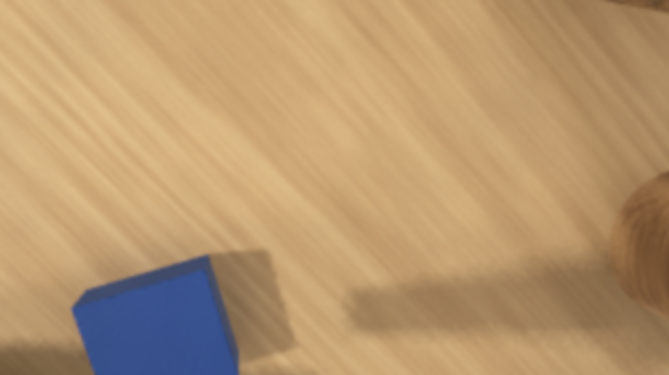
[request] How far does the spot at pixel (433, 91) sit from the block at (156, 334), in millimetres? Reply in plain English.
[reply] Close to 107 millimeters.
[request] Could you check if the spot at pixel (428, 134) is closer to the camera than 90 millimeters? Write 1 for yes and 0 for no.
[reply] 0
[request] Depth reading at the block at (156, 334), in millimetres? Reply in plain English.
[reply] The block at (156, 334) sits about 172 millimeters away.
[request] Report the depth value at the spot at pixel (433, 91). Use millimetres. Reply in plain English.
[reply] Its depth is about 195 millimeters.
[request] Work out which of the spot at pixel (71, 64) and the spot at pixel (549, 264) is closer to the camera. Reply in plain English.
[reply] The spot at pixel (71, 64) is the nearer one.
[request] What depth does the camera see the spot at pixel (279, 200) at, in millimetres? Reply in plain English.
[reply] Around 192 millimeters.
